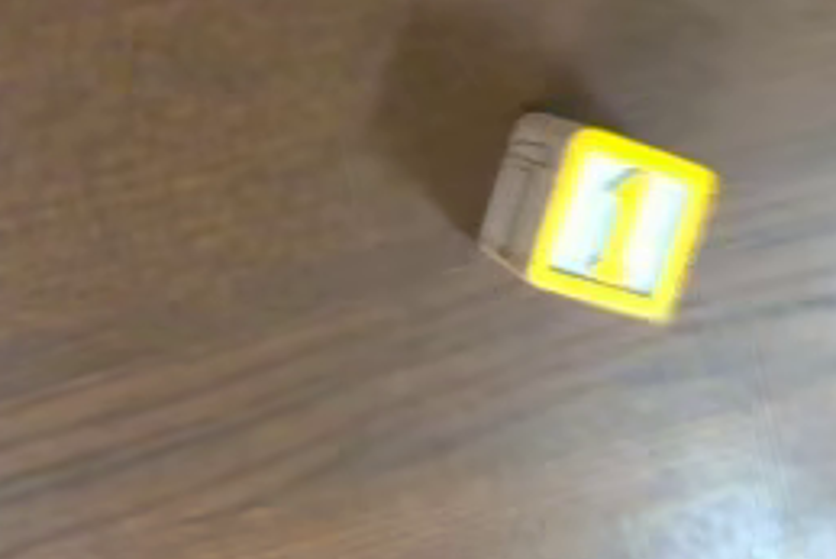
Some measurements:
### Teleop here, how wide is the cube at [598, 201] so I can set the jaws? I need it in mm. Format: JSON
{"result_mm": 30}

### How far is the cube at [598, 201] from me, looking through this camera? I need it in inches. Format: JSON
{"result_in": 7.4}

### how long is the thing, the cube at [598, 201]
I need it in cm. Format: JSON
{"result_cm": 4.2}

